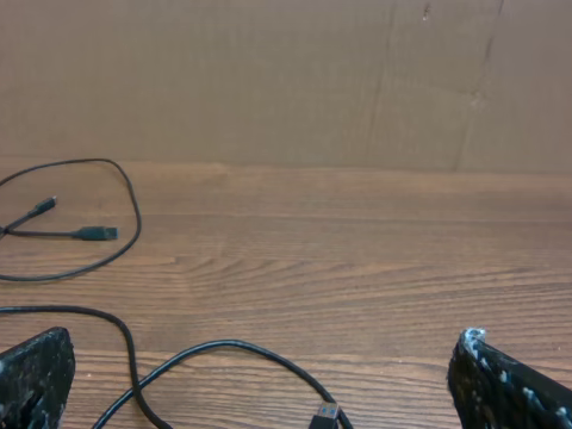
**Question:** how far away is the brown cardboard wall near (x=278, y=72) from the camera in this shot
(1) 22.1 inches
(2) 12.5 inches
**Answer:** (1) 22.1 inches

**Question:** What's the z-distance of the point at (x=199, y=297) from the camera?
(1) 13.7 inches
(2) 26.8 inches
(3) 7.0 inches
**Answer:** (1) 13.7 inches

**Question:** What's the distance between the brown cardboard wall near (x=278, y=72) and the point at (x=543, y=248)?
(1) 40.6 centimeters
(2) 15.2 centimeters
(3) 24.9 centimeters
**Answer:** (1) 40.6 centimeters

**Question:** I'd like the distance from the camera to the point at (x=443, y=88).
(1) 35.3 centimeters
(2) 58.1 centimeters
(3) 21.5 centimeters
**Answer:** (2) 58.1 centimeters

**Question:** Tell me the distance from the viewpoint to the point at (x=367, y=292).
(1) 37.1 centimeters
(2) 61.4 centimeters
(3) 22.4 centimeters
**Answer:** (1) 37.1 centimeters

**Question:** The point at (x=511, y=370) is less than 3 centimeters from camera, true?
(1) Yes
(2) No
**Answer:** (2) No

